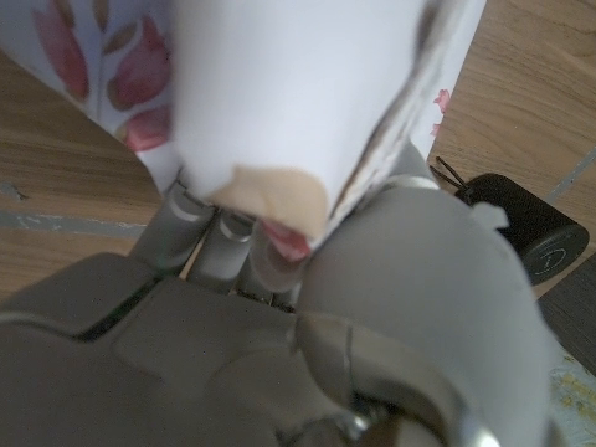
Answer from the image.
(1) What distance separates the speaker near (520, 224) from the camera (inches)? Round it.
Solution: 12 in.
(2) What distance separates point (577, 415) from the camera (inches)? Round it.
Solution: 23 in.
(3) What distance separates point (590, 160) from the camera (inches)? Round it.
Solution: 15 in.
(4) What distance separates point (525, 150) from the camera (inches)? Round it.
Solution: 14 in.
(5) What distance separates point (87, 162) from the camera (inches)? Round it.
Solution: 9 in.
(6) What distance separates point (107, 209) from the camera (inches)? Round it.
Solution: 10 in.
